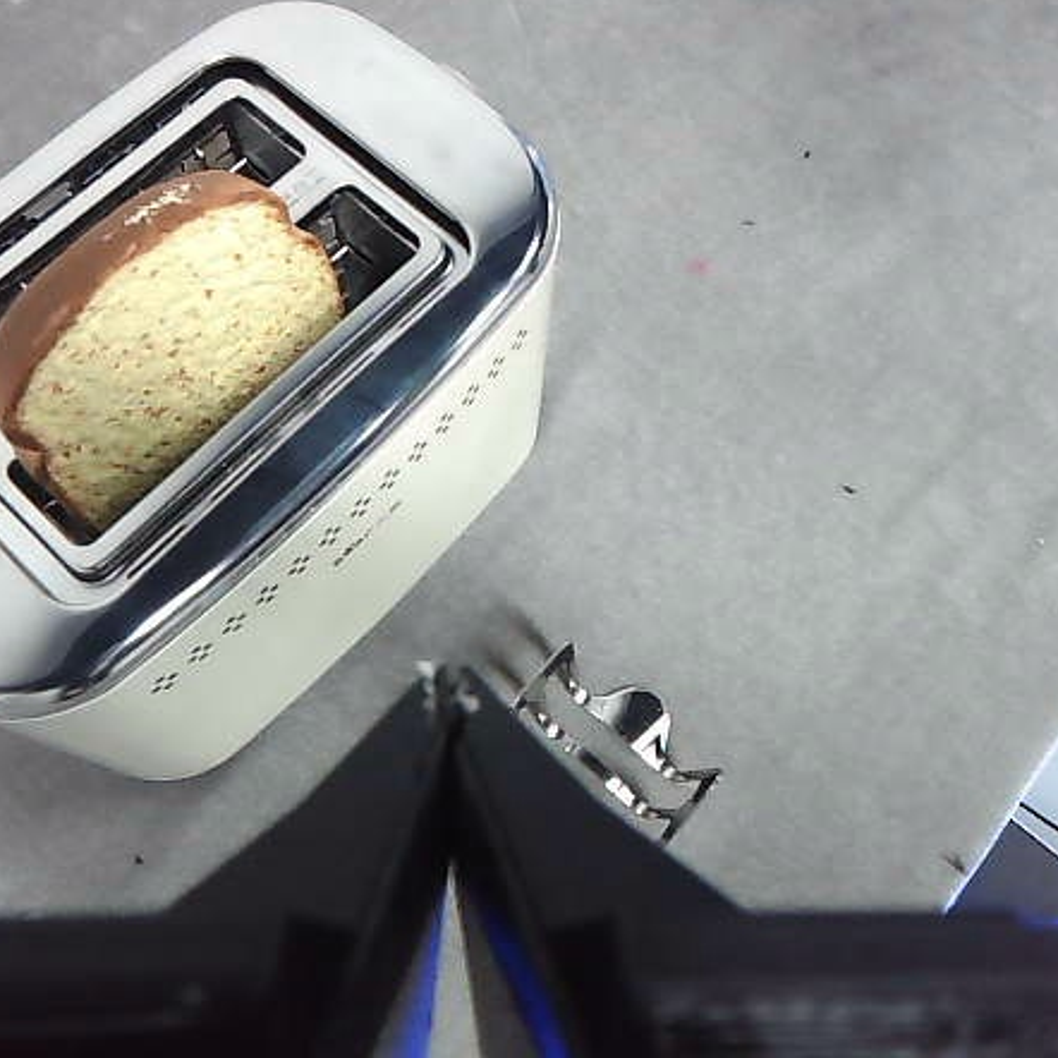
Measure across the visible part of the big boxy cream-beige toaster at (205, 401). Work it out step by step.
Actual size ≈ 21.5 cm
Endpoints: (0, 178), (393, 604)
Apparent size = √((393 − 0)² + (604 − 178)²) = 580 px
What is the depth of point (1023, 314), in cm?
52.7
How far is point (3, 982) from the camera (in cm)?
5.3
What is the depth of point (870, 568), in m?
0.485
